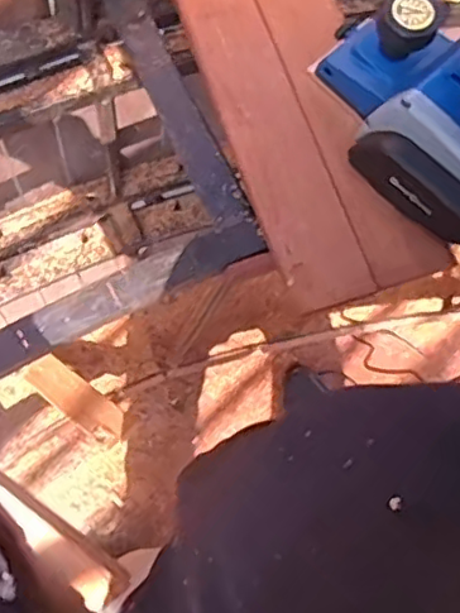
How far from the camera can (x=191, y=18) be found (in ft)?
1.88

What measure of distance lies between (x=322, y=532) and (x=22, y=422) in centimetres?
108.6

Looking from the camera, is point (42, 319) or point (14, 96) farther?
point (14, 96)

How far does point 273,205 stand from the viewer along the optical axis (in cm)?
54.5

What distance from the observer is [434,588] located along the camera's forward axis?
0.23 meters

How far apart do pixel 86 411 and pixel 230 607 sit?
879mm

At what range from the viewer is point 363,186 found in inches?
21.79

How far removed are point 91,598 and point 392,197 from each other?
343 mm

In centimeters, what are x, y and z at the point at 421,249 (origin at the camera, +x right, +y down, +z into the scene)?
(14.3, -4.5, 55.5)

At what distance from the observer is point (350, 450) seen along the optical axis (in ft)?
1.09

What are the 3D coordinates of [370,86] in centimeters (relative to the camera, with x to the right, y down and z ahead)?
(10.5, -16.5, 52.9)

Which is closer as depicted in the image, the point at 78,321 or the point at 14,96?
the point at 78,321

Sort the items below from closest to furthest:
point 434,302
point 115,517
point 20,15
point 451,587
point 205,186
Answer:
point 451,587, point 205,186, point 20,15, point 115,517, point 434,302

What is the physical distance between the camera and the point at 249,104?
562 mm

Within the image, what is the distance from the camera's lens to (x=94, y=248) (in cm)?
109.5

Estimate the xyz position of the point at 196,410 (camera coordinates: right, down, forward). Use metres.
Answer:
(-0.065, 0.185, 1.322)

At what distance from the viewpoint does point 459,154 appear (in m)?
0.48

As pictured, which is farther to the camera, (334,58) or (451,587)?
(334,58)

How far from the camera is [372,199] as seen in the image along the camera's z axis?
554mm

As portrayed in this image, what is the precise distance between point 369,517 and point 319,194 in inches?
12.53

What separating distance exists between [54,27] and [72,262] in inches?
15.95

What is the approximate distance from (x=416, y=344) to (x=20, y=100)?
3.014 feet

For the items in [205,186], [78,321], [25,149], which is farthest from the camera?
[25,149]
